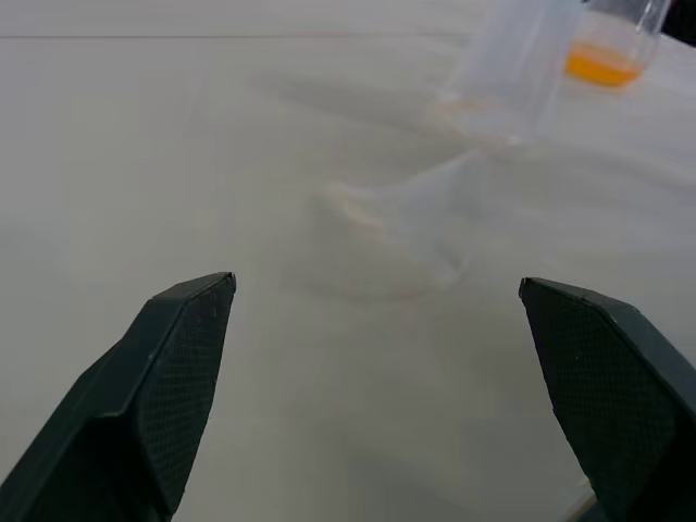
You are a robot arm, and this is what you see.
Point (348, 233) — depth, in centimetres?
Relative to the camera, point (348, 233) sits at a depth of 20 centimetres.
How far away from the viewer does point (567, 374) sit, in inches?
The depth of point (567, 374) is 3 inches.
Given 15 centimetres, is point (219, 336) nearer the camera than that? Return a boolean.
True
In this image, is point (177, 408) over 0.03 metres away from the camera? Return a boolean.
True
